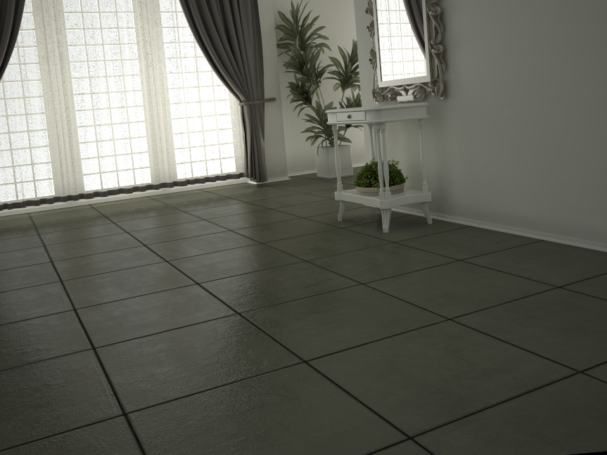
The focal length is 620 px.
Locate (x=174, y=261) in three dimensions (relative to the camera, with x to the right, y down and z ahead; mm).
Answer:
(-763, 195, 3714)

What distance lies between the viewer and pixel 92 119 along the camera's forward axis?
623cm

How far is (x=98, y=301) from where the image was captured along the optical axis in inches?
119

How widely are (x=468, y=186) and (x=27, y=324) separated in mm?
2637

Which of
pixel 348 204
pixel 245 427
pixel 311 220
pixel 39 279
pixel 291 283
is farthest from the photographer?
pixel 348 204

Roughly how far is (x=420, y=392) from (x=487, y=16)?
2515mm

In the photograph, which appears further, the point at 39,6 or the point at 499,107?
the point at 39,6

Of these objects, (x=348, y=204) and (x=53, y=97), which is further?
(x=53, y=97)

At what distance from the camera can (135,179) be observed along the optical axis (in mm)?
6547

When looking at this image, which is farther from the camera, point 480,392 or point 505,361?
point 505,361

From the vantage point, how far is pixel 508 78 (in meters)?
3.48

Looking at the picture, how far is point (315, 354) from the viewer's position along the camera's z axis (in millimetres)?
2177

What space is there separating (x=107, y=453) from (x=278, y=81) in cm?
592

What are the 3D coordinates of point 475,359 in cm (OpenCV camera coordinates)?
(55, 42, 202)

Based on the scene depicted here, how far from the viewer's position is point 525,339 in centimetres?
214

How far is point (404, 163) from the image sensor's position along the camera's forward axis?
4.53 metres

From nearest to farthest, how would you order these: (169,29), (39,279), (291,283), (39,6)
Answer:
(291,283) → (39,279) → (39,6) → (169,29)

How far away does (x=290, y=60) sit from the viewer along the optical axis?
6962 millimetres

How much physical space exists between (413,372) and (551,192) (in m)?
1.84

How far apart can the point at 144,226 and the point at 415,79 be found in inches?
94.6

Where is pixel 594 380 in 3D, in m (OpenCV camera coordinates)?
(0.83, 0.43, 1.81)

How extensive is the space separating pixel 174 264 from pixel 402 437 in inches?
89.1

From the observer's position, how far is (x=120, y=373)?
216 cm
